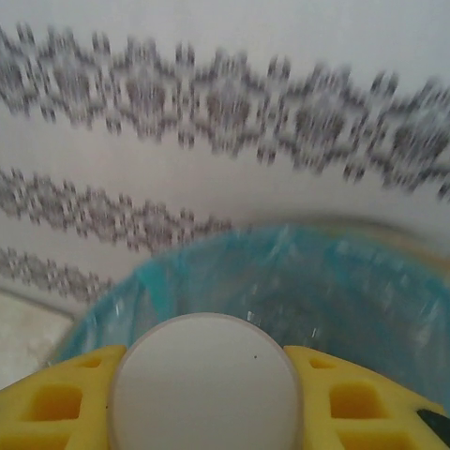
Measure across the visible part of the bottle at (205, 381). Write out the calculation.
Real span: about 3.9 cm
Opposite edges: (114, 381), (298, 381)
Apparent span = 298 - 114 = 184 px
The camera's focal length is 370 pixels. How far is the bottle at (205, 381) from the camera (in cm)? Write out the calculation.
Distance = focal length * real span / apparent span = 370 * 3.9 / 184 = 7.8 cm
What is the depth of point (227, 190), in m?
0.290
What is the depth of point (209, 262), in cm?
22.4
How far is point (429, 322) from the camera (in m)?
0.216
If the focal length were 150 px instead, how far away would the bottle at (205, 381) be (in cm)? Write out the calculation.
Distance = focal length * real span / apparent span = 150 * 3.9 / 184 = 3.2 cm
